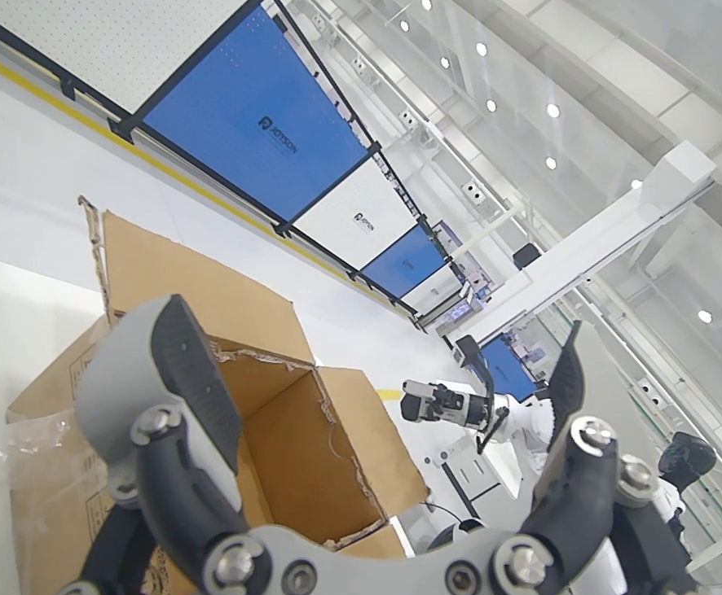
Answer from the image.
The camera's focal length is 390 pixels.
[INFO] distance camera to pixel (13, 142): 1.49 metres
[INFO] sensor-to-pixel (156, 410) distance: 0.08 metres
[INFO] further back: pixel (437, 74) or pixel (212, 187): pixel (437, 74)
